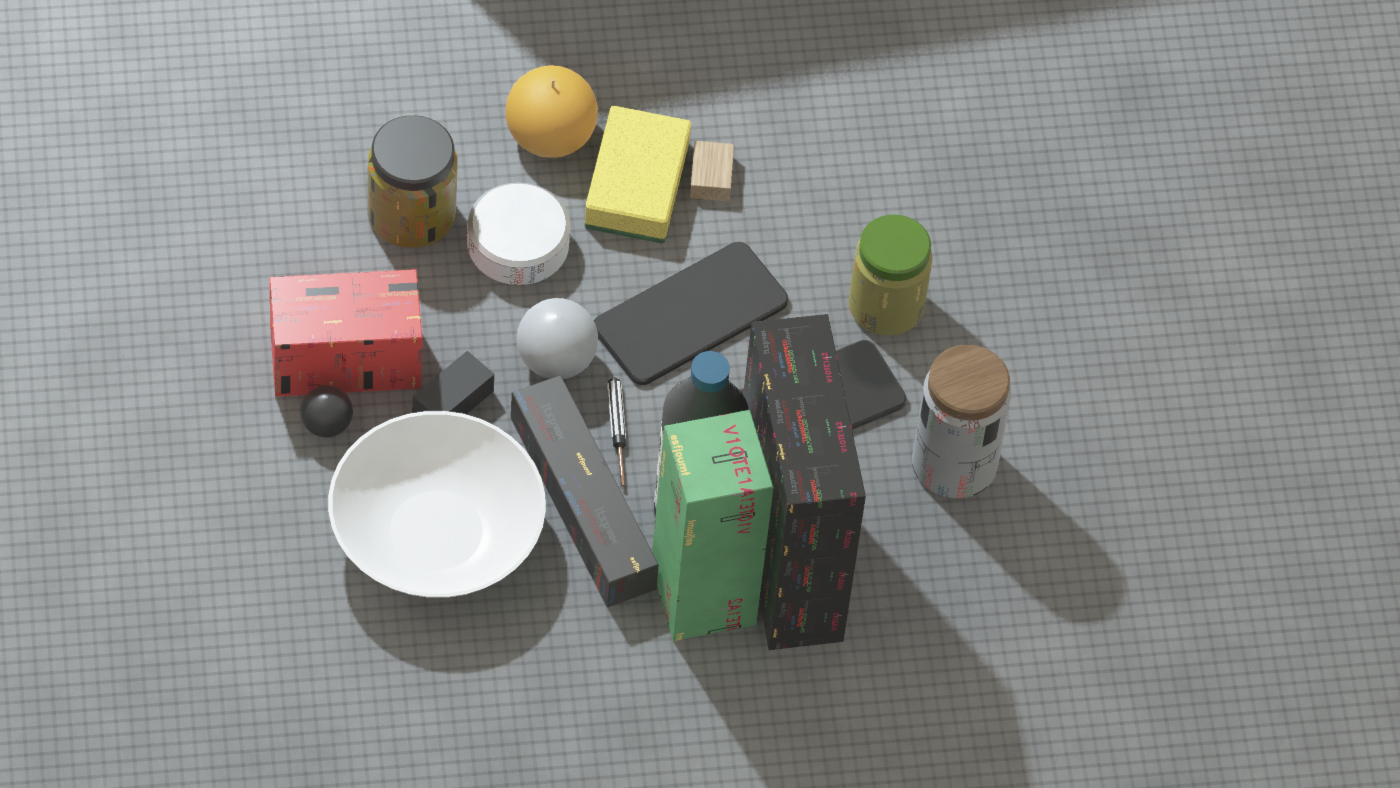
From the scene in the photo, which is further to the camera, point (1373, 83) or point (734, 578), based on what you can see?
point (1373, 83)

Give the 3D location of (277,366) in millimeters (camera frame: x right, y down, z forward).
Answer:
(-343, -22, 4601)

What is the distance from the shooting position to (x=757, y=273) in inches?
185.87

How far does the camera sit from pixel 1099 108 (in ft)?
15.881

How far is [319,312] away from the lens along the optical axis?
4.593 metres

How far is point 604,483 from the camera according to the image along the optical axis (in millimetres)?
4566

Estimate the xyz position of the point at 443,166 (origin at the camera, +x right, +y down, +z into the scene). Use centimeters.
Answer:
(-21.0, -18.7, 465.2)

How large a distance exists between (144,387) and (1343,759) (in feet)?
3.340

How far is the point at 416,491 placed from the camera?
15.073ft

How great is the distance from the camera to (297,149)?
477.2 cm

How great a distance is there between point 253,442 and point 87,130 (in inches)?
13.37

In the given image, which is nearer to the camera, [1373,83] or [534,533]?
[534,533]

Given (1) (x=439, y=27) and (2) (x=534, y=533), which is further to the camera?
(1) (x=439, y=27)

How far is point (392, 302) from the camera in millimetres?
4602

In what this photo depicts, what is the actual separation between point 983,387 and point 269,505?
0.585 metres

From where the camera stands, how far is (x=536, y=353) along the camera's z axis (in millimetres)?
4619

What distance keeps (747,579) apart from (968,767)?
23.0 centimetres
